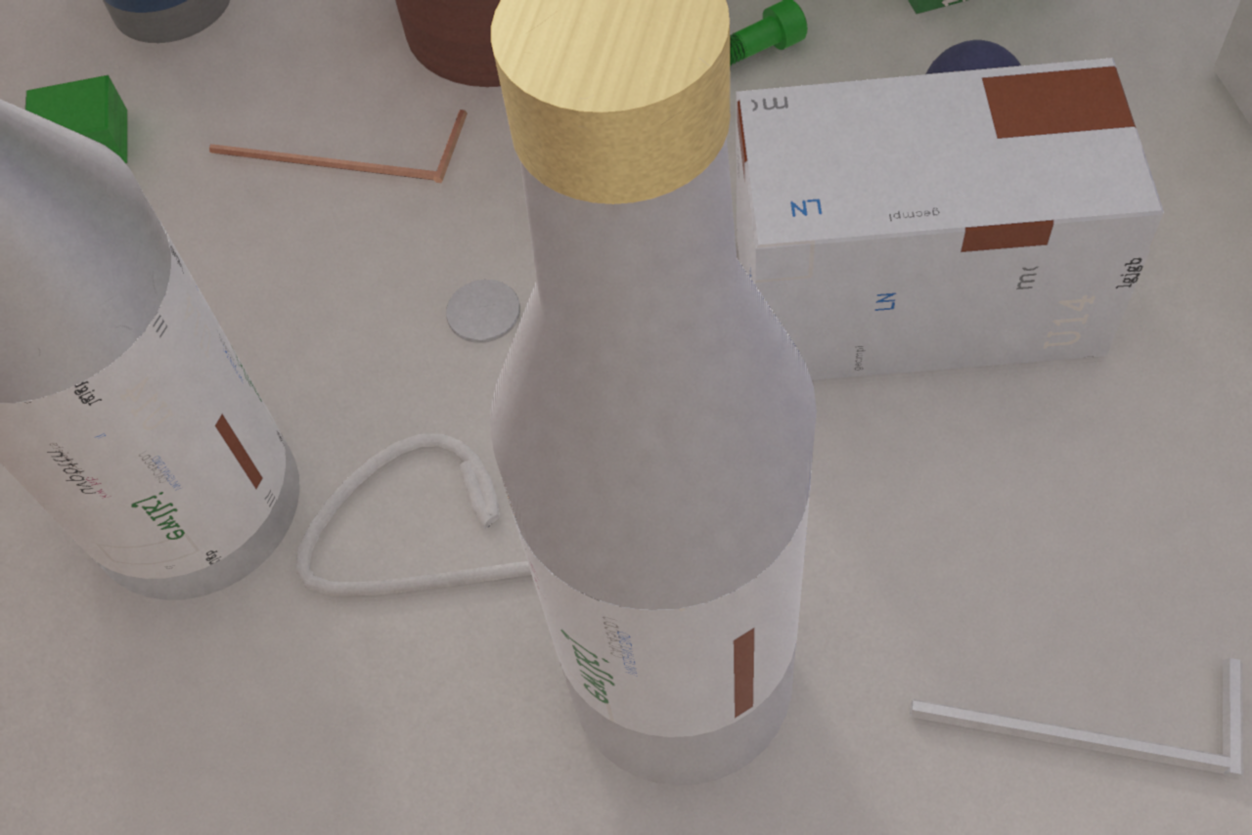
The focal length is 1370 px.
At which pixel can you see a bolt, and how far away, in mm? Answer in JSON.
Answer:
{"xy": [770, 31], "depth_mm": 476}

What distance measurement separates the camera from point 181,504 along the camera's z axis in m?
0.352

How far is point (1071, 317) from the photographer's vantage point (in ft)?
1.284

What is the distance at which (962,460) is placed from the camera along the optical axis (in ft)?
1.300

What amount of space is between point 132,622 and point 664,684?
0.179 meters

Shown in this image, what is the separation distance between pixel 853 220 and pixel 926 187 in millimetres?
23

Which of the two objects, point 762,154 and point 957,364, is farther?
point 957,364

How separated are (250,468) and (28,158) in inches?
4.53

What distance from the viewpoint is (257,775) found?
363mm

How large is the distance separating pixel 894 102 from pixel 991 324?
2.72 inches

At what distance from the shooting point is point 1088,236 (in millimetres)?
359

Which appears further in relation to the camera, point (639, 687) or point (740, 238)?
point (740, 238)

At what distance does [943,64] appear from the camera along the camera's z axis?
1.433 feet

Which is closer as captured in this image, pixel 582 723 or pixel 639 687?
pixel 639 687

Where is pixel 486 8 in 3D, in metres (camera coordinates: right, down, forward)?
(-0.047, -0.137, 0.456)

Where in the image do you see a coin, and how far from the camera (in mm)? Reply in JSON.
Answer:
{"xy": [483, 311], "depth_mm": 434}

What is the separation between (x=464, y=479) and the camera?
0.402m

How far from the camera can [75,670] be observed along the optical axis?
0.382m

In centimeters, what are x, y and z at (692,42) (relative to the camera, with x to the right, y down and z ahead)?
(0.8, -4.6, 16.9)
